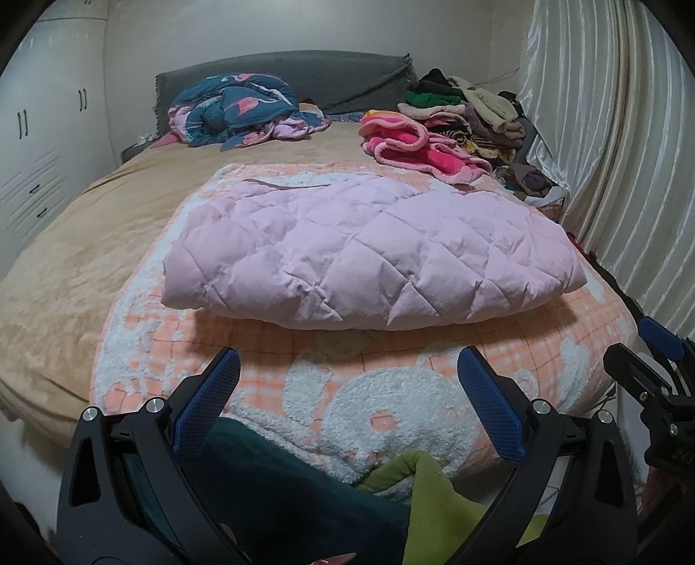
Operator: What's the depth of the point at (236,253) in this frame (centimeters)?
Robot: 25.3 centimeters, roughly.
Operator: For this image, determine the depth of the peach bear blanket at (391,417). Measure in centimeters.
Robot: The depth is 25.0 centimeters.
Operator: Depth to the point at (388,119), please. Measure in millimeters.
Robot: 939 millimeters from the camera.
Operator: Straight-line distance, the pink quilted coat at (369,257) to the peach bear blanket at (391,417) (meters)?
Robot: 0.170 meters
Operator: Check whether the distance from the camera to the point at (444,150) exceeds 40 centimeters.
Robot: yep
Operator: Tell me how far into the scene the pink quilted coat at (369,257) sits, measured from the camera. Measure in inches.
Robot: The pink quilted coat at (369,257) sits about 10.6 inches away.
